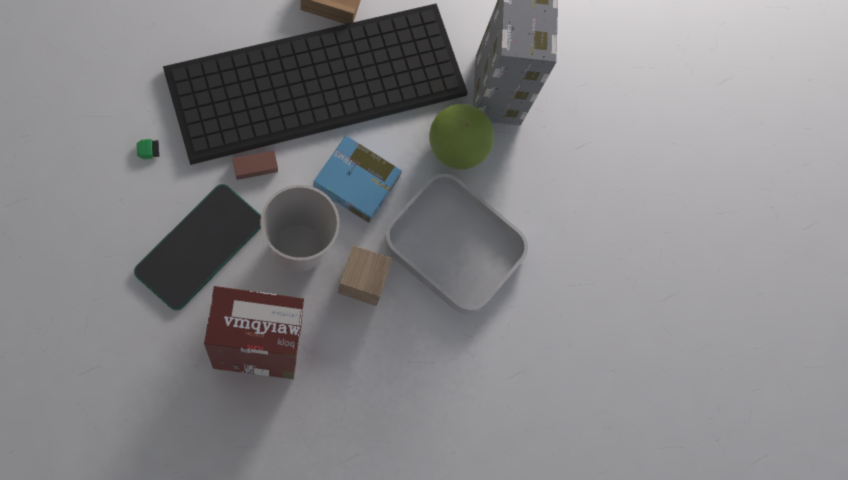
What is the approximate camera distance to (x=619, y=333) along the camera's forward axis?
1333 mm

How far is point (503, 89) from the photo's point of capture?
128.9cm

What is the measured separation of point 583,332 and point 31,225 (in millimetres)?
670

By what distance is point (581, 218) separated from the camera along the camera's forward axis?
136.8 centimetres

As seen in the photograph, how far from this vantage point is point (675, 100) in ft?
4.694

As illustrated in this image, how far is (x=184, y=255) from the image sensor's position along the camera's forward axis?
1.283 m

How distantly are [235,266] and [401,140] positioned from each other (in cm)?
26.1

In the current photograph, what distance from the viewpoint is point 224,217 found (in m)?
1.302

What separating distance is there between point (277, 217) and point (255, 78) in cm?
19.7

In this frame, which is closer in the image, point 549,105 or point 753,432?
point 753,432

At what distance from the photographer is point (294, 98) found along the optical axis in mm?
1349

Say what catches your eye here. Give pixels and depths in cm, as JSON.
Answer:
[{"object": "tray", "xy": [455, 243], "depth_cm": 133.5}, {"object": "cup", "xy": [299, 226], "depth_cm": 131.5}]

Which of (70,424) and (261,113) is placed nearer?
(70,424)

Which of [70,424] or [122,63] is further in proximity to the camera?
[122,63]

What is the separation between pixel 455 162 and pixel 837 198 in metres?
0.514

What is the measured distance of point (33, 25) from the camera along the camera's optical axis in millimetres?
1346

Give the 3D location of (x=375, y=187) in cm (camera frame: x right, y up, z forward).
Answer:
(-5.9, 6.4, 131.7)

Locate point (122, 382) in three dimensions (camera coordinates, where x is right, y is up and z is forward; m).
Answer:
(-0.344, -0.163, 1.242)
